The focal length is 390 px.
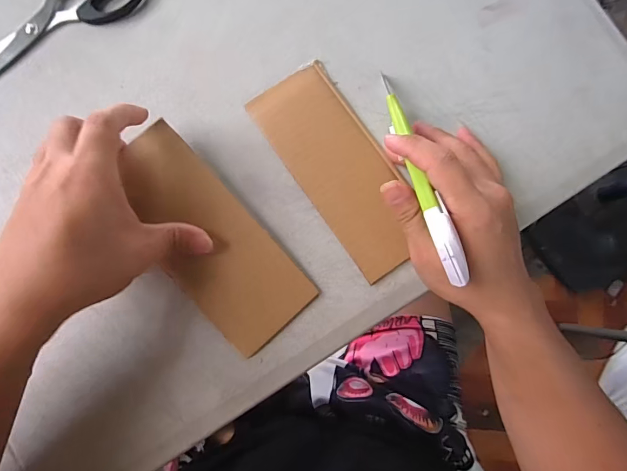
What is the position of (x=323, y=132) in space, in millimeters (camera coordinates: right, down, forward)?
(8, -85, 325)

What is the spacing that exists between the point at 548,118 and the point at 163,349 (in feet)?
1.240

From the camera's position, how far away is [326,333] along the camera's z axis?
305 mm

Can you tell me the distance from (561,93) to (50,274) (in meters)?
0.419

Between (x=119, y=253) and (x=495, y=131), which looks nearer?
(x=119, y=253)

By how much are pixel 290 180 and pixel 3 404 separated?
23.5 centimetres

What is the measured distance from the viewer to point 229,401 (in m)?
0.295

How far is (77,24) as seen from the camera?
33.0cm

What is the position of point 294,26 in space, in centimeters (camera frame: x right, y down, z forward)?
(-1.7, -18.4, 34.9)

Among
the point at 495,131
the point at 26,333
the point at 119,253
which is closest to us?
the point at 26,333

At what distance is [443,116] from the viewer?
0.338 meters

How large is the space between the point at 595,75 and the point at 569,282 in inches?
36.46

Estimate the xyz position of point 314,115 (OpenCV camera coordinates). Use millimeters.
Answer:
(1, -100, 328)

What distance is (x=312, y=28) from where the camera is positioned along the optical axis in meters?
0.348

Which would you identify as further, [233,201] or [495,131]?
[495,131]

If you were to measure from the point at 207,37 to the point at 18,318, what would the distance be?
26.5cm

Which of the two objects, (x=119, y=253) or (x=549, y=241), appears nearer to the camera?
(x=119, y=253)

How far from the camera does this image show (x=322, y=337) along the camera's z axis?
0.304 metres

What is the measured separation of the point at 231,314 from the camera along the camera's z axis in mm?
298

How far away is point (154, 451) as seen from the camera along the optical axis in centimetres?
28.9

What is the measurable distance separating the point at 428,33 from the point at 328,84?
0.101m

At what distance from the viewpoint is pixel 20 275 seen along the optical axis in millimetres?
204

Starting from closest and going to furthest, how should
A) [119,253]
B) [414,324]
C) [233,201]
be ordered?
[119,253] → [233,201] → [414,324]
